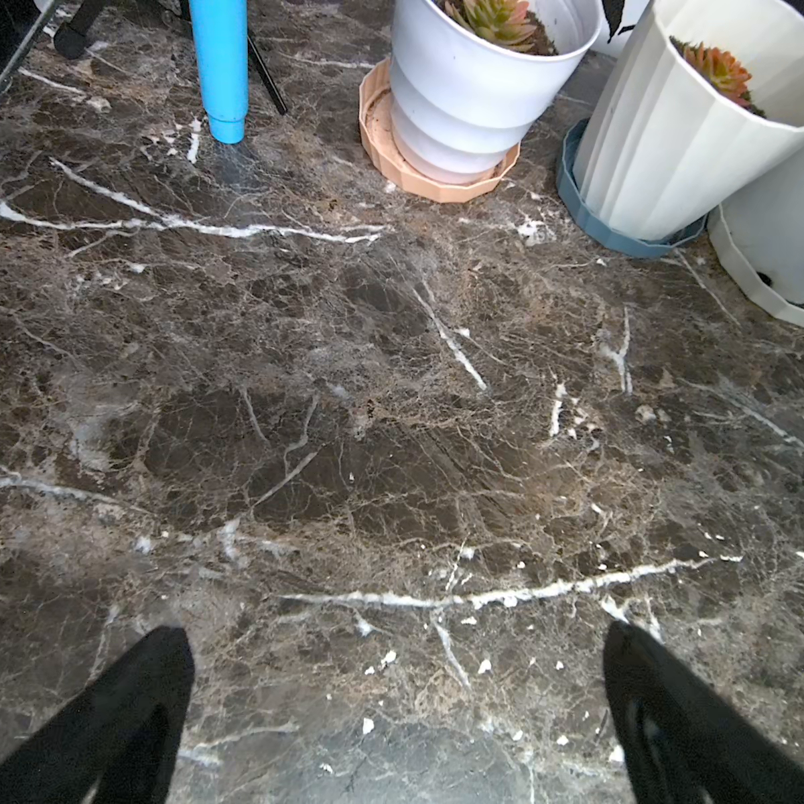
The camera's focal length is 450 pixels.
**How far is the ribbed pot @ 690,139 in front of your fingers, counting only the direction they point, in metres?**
about 0.255 metres

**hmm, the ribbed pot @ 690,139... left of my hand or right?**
right

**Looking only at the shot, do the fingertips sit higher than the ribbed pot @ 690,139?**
no

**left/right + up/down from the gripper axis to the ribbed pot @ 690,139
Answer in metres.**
right 0.184 metres; up 0.093 metres

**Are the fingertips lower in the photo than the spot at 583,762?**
no

